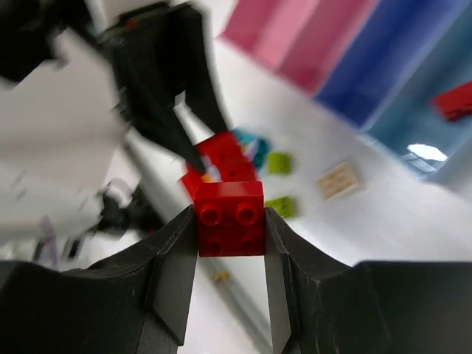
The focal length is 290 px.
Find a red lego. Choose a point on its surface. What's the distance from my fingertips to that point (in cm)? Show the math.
Where the fingertips would meet: at (231, 212), depth ≈ 14.9 cm
Red lego: at (228, 206), depth ≈ 12.9 cm
Forward = object depth - fingertip depth = 12.9 - 14.9 = -2.0 cm
Right of the fingertips ≈ 0.0 cm
Down from the fingertips ≈ -0.5 cm
Straight-line distance = √(forward² + right² + down²) = √((-2.0)² + 0.0² + (-0.5)²) = 2.1 cm
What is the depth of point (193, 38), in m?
0.23
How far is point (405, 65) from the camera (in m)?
0.32
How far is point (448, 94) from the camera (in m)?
0.27
